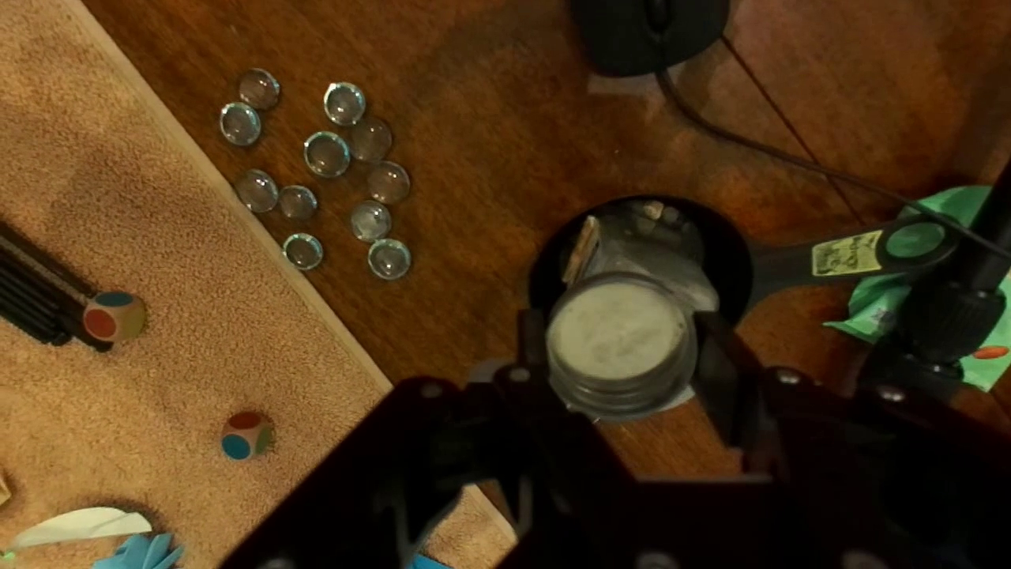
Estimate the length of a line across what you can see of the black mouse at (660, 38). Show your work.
Real size ≈ 5.5 cm
Endpoints: (578, 38), (719, 38)
Apparent size = 719 − 578 = 141 px
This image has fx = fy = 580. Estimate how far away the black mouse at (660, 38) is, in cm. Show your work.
Distance from the camera = focal length × real size ÷ apparent size = 580 × 5.5 ÷ 141 = 22.6 cm
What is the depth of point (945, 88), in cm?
24.4
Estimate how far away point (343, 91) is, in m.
0.257
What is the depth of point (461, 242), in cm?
28.3
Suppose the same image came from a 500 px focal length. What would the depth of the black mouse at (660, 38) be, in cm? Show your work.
Distance from the camera = focal length × real size ÷ apparent size = 500 × 5.5 ÷ 141 = 19.5 cm
